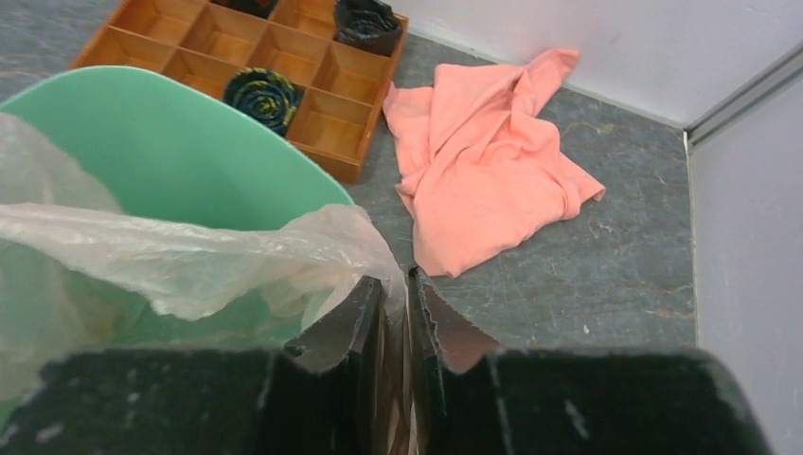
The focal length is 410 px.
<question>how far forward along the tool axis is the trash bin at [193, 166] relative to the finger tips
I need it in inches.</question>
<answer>4.6 inches.</answer>
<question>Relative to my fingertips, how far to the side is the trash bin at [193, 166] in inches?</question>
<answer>Left: 5.2 inches.</answer>
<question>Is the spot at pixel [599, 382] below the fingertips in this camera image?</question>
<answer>Yes.</answer>
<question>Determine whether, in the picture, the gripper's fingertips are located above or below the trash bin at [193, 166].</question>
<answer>Below.</answer>
